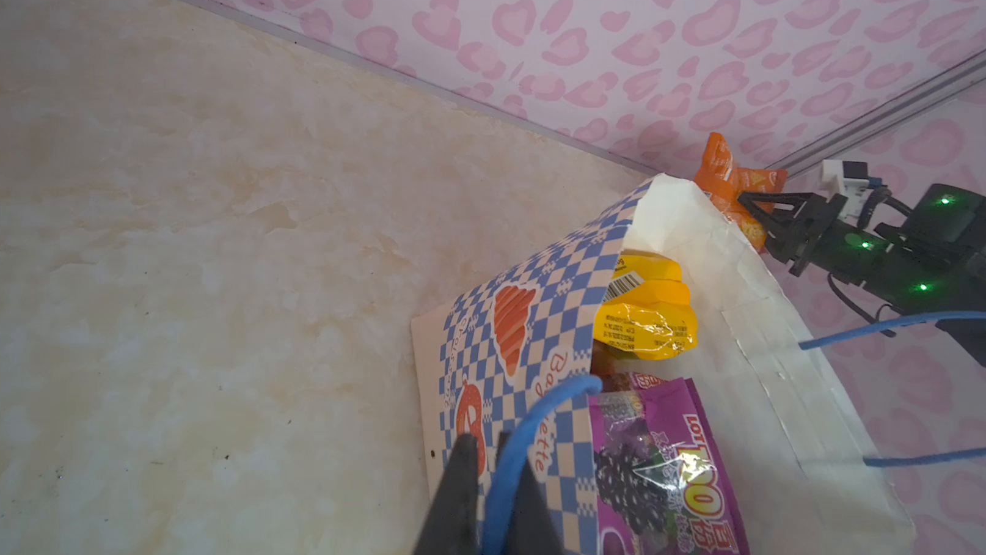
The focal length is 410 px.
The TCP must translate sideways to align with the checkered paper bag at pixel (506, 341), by 0.015 m to the right.
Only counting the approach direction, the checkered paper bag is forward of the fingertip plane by 0.122 m.
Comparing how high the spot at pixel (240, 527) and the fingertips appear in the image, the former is lower.
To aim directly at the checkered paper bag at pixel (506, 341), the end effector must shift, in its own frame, down.
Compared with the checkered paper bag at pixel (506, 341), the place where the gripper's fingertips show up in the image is lower.
